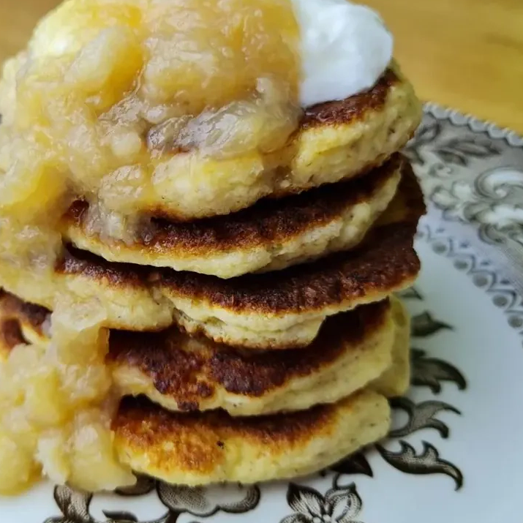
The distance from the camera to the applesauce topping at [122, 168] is 9.8 in.
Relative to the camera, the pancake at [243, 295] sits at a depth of 9.9 in.
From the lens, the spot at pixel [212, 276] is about 10.1 in away.
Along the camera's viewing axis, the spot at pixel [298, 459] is 10.2 in out.
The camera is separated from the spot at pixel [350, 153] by 9.9 in.
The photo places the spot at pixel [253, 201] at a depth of 9.8 in.
